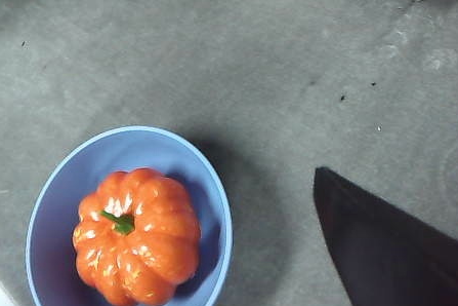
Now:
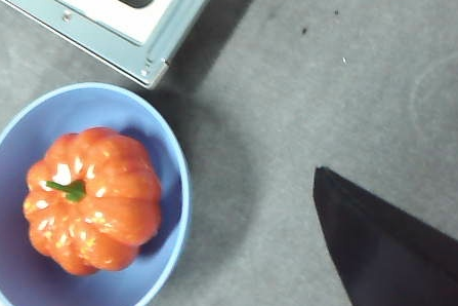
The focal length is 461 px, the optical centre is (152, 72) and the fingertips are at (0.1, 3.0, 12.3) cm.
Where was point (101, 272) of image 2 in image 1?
out of view
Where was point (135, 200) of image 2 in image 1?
[179, 239]
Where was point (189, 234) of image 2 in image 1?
[225, 281]
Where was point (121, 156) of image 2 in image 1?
[168, 196]
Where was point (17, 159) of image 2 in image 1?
[69, 192]
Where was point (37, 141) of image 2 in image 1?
[87, 176]
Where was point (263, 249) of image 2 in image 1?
[294, 301]
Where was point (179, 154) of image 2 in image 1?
[221, 201]
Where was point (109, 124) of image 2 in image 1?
[156, 167]
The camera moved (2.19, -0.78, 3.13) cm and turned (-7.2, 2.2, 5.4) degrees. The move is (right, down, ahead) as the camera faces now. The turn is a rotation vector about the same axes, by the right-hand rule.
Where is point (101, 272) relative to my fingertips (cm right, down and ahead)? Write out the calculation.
In image 1: out of view, so can't triangulate
Depth ≈ 28.8 cm
Right of the camera = (x - centre x) × depth / focal length = (101 - 152) × 28.8 / 461 = -3.2 cm
Down from the camera = (y - centre y) × depth / focal length = (272 - 72) × 28.8 / 461 = 12.5 cm
Offset = (right, down, depth) - fingertips = (-3.2, 12.5, 28.8) - (0.1, 3.0, 12.3) = (-3.3, 9.5, 16.5) cm
Is that point where the fingertips would close? no
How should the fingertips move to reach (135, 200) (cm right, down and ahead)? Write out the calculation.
In image 1: (179, 239)
Lens distortion: small
With the camera's turn undone = (179, 239) rotated by (7.2, -2.2, -5.4) degrees = (173, 174)
Disparity in x = 173 - 135 = 38 px
Pixels from centre = 173 - 152 = 21 px
Depth = (focal length × move right - pixels from centre × move ahead) / disparity = (461 × 2.19 - 21 × 3.13) / 38 = (1009.59 - 65.73) / 38 = 943.86 / 38 = 24.8 cm
Right of the camera = (x - centre x) × depth / focal length = (135 - 152) × 24.8 / 461 = -0.9 cm
Down from the camera = (y - centre y) × depth / focal length = (200 - 72) × 24.8 / 461 = 6.9 cm
Offset = (right, down, depth) - fingertips = (-0.9, 6.9, 24.8) - (0.1, 3.0, 12.3) = (-1.0, 3.9, 12.5) cm
Is that point where the fingertips would close? no
